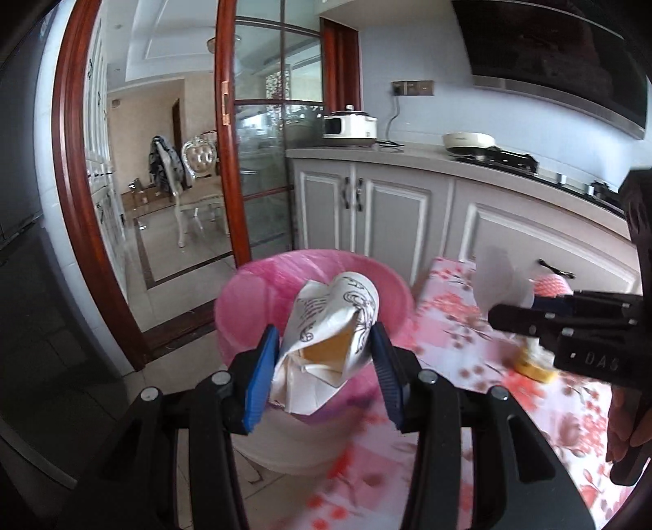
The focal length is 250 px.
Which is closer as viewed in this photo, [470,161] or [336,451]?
[336,451]

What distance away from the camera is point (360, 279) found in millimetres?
136

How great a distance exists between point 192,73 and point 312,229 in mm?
4460

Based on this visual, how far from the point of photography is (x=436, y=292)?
410mm

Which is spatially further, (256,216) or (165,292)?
(165,292)

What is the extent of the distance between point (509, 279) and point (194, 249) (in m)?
2.391

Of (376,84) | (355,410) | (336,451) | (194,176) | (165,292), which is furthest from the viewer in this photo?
(194,176)

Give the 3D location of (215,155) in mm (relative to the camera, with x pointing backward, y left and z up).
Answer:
(-3000, 1525, 1567)

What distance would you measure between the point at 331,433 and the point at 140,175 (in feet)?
18.373

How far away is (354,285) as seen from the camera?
0.426 ft

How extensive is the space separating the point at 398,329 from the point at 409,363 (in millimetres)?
155

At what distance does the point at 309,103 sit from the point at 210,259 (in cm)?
139.6

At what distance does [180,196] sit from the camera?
205.1 centimetres

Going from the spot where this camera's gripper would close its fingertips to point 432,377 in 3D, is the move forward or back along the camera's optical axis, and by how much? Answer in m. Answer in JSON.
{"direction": "back", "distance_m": 0.054}

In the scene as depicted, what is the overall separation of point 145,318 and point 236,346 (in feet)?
4.844

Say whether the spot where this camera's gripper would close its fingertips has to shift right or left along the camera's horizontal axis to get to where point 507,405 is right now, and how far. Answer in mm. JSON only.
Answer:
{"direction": "right", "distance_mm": 58}

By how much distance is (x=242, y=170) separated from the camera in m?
1.138

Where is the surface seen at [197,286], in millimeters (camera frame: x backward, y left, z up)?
(-1568, 885, -125)

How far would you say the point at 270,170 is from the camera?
1.264m

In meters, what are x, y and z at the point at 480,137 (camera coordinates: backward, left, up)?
(-0.719, -0.581, 0.492)

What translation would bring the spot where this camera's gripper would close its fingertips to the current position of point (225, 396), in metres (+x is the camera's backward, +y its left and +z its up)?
(0.060, 0.033, -0.008)

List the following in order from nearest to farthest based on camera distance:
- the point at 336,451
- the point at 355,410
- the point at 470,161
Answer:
the point at 355,410 → the point at 336,451 → the point at 470,161

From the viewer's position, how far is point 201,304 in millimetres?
1388

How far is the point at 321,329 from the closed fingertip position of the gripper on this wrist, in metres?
0.021

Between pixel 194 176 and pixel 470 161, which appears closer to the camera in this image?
pixel 470 161

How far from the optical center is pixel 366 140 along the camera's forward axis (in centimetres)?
112.1

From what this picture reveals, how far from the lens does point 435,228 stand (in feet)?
2.424
